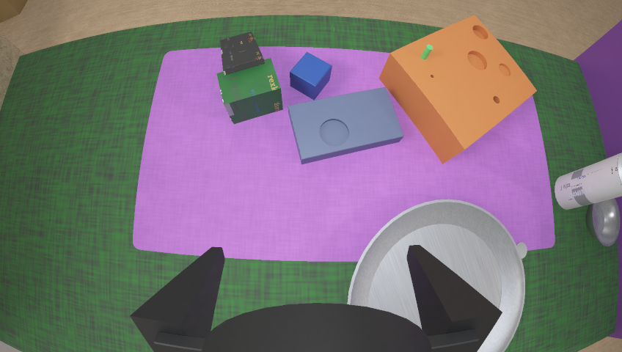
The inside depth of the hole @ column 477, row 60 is 8 millimetres.
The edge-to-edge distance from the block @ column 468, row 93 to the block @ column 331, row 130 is 12 millimetres.
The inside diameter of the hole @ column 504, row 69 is 21 millimetres.
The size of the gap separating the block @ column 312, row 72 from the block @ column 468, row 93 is 67 millimetres.
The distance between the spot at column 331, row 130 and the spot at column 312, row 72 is 73 millimetres.
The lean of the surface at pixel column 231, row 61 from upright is 58 deg.
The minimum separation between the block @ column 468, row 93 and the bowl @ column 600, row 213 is 194 millimetres.
